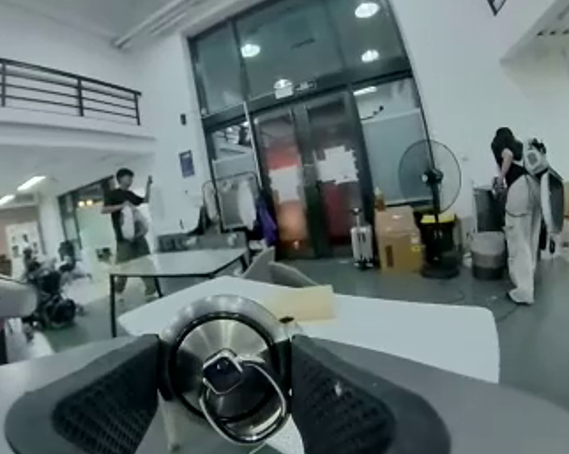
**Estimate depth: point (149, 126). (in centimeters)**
446.0 cm

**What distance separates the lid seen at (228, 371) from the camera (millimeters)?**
85 mm

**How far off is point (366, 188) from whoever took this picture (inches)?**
151.0 in

